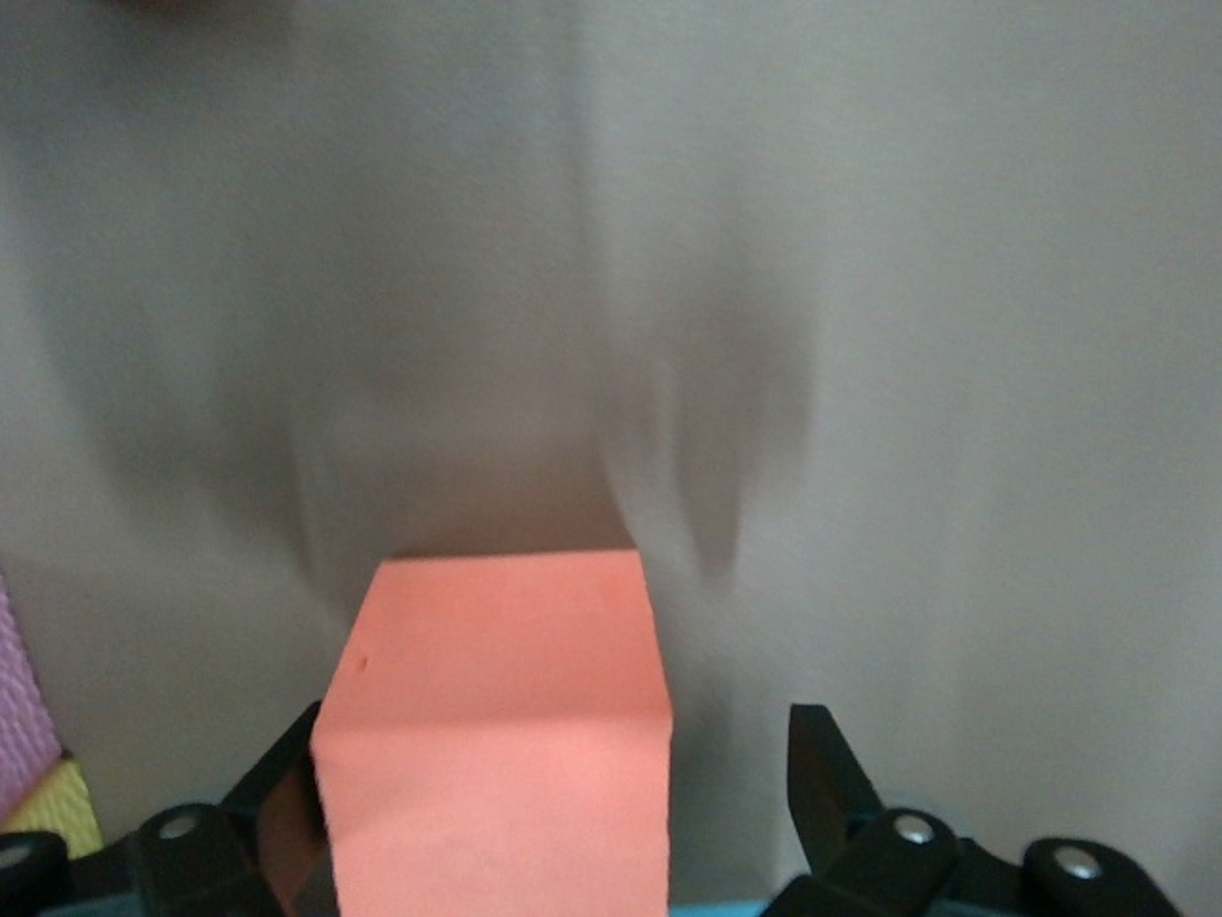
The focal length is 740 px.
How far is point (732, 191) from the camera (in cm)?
15.1
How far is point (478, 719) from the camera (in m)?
0.12
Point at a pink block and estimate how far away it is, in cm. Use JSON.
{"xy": [41, 755], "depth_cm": 18.2}
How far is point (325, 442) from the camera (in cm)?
16.4
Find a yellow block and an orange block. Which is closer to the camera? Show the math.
Yellow block: pixel (58, 807), depth ≈ 18.4 cm
Orange block: pixel (493, 726), depth ≈ 12.1 cm
Compare the depths: 12.1 < 18.4
Closer: orange block
